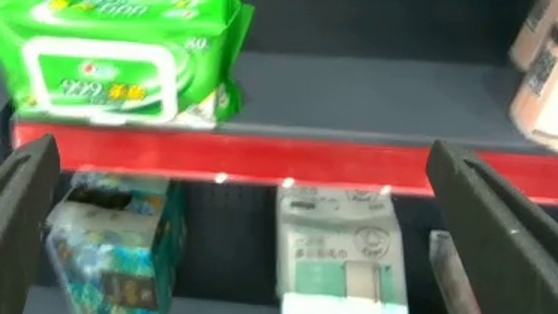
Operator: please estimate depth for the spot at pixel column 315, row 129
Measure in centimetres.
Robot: 42.0 cm.
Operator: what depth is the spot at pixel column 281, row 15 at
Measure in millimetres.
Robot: 590 mm.
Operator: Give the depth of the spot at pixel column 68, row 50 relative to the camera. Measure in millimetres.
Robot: 346 mm.
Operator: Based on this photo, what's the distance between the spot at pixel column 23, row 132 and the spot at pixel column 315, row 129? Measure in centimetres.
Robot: 24.8 cm.
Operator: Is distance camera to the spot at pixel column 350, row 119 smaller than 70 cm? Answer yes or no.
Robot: Yes.
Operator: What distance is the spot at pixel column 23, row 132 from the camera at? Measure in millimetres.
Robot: 399 mm.
